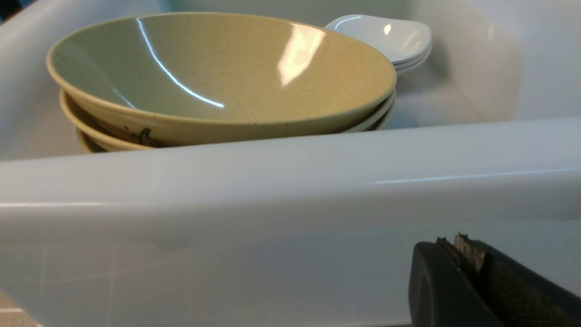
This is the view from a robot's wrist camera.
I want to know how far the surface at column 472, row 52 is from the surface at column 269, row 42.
I get 0.216 m.
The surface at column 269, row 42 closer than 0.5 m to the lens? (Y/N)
Y
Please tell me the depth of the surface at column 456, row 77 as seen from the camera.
Close to 0.462 m.
